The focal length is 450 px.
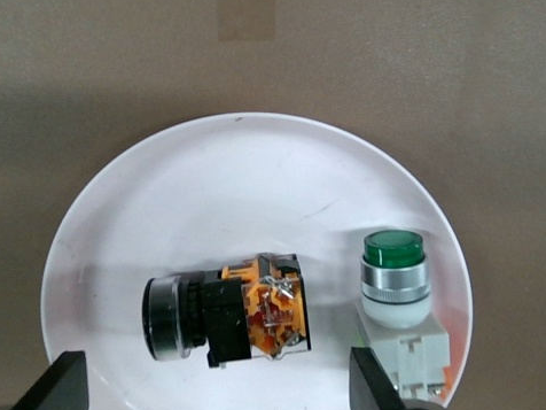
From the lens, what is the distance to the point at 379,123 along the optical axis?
0.191 metres

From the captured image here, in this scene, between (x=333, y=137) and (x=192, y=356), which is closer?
(x=333, y=137)

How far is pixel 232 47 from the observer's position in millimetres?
182

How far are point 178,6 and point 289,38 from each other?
48 millimetres

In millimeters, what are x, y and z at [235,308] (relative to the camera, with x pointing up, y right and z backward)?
(-41, -15, -178)

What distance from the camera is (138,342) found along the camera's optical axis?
212 mm

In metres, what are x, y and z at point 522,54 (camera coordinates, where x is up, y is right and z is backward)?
(0.062, 0.103, -0.186)

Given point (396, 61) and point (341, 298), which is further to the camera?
point (341, 298)

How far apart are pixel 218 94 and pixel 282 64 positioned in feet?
0.097

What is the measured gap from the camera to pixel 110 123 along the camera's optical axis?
7.41 inches

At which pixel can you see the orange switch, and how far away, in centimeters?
(235,319), 17.9 centimeters

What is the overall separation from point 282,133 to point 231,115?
2.5 cm

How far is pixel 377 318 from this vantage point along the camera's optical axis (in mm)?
182

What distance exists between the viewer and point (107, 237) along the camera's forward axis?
0.196m

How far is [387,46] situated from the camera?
18.4 centimetres

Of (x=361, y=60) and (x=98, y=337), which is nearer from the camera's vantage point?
(x=361, y=60)

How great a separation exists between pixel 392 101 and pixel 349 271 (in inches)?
3.04

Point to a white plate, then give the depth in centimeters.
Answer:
[166, 186], 19.2 centimeters

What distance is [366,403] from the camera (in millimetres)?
130
